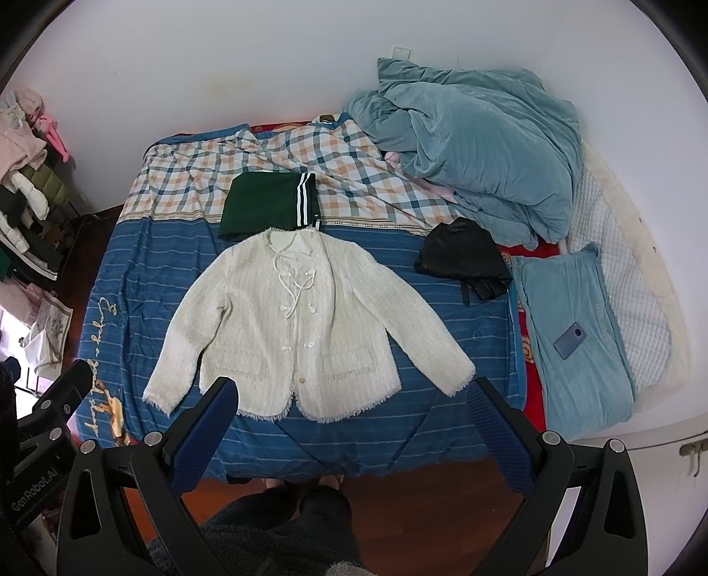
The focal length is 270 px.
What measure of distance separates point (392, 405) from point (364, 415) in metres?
0.076

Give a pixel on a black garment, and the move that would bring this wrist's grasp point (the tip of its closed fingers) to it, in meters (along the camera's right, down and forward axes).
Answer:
(460, 262), offset (0.347, -0.158, 0.691)

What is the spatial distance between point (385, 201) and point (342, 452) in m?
0.802

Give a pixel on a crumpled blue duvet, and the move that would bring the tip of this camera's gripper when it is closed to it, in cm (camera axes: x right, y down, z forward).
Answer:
(478, 151), offset (39.8, -50.8, 57.3)

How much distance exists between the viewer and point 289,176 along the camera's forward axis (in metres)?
0.865

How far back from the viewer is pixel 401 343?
0.723 metres

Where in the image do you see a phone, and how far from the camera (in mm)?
(570, 340), 710 mm

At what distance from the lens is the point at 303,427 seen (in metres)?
0.603

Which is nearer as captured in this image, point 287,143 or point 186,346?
point 186,346

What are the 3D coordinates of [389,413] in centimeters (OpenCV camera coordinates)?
(9.3, 28.7, 64.2)

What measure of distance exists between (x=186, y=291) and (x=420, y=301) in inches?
27.88

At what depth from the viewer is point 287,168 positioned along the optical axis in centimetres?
95.8

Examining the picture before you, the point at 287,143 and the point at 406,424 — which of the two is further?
the point at 287,143

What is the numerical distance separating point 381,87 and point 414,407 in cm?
128.3

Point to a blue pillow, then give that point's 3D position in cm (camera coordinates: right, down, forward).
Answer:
[571, 372], at (73.0, 24.2, 66.4)

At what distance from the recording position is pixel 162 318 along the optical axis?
26.68 inches

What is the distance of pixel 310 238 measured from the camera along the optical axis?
81.2cm

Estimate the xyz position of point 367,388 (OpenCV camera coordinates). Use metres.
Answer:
(0.036, 0.221, 0.658)

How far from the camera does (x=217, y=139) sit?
1.010 metres

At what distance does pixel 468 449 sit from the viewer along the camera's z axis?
619 mm
